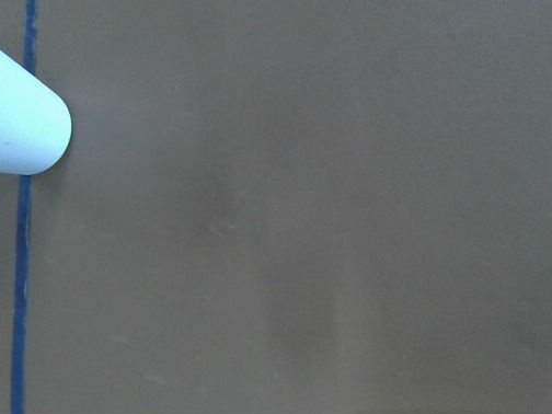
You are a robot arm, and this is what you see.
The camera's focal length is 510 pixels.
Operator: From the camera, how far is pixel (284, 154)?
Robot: From the lens, pixel (284, 154) is about 295 millimetres away.
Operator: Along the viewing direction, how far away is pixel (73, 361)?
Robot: Seen from the camera, pixel (73, 361) lies at a depth of 313 millimetres.
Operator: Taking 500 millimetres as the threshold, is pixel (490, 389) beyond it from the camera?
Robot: no
